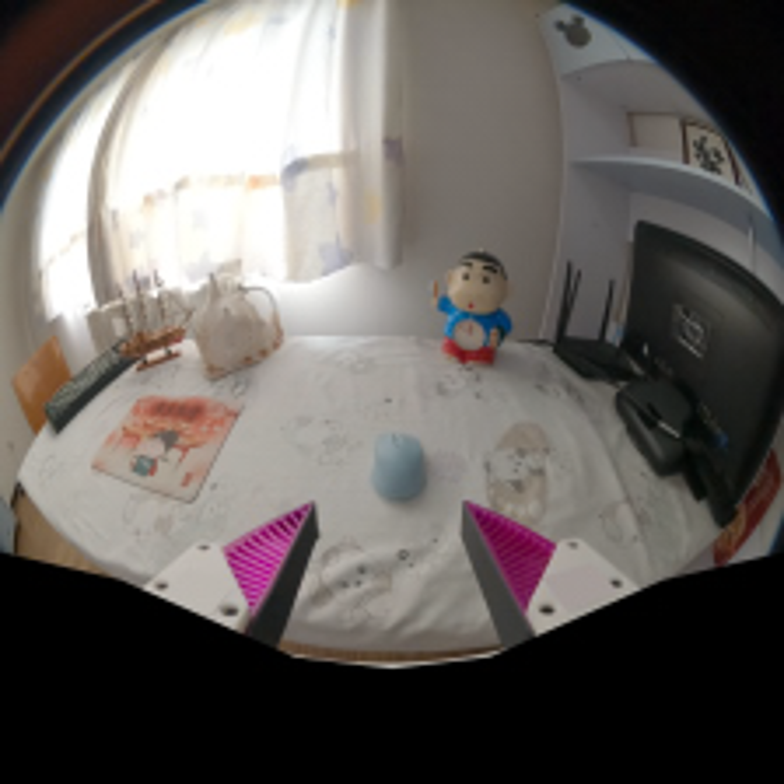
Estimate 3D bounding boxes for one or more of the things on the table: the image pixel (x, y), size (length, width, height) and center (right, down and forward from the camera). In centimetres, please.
- light blue computer mouse: [397, 474]; [6.9, 6.0, 3.9]; [0.8, 9.0, 35.5] cm

